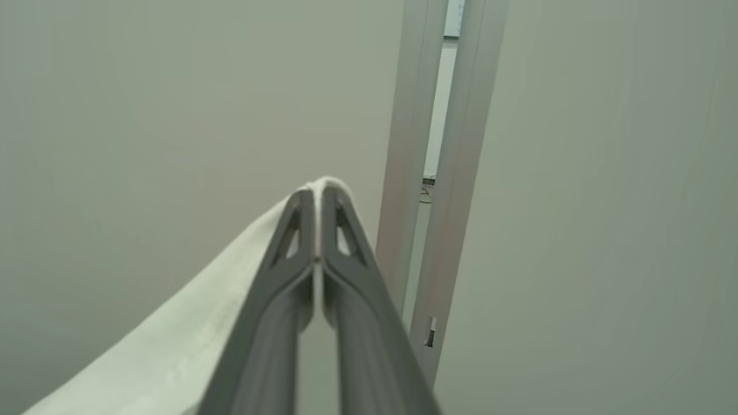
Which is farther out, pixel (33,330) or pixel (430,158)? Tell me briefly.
Pixel (33,330) is the farther one.
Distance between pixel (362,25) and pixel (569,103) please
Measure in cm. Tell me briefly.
Around 19.4 cm, point to point.
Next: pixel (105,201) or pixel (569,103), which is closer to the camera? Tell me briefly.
Pixel (569,103) is closer to the camera.
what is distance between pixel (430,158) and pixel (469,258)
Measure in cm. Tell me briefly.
roughly 10.6 cm
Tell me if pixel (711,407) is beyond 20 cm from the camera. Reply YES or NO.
YES
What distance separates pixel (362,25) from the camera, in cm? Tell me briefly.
The depth is 39.0 cm.
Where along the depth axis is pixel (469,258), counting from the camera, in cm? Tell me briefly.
44.6 cm, roughly.
